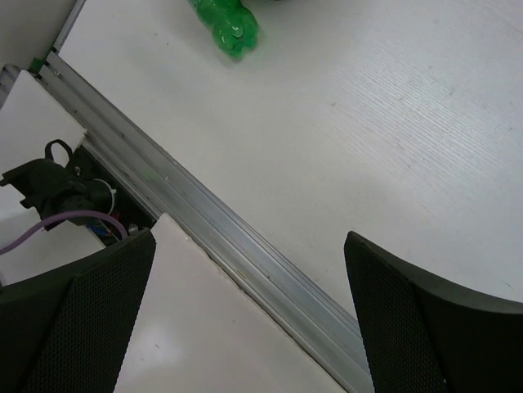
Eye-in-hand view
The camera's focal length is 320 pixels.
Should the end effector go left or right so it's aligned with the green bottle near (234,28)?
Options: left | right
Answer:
left
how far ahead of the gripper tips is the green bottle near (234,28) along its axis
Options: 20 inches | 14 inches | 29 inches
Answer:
14 inches
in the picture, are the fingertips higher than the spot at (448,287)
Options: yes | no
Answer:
yes
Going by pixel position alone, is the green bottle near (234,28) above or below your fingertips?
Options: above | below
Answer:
above
